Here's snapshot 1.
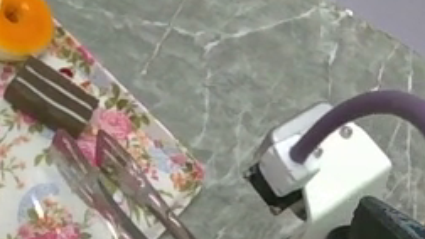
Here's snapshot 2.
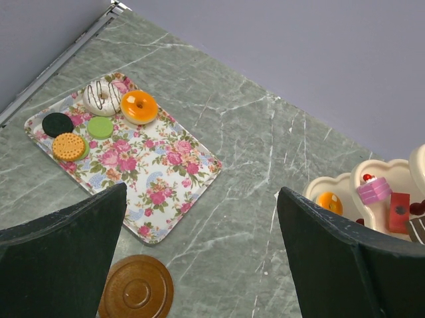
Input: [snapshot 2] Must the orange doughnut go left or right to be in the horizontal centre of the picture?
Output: right
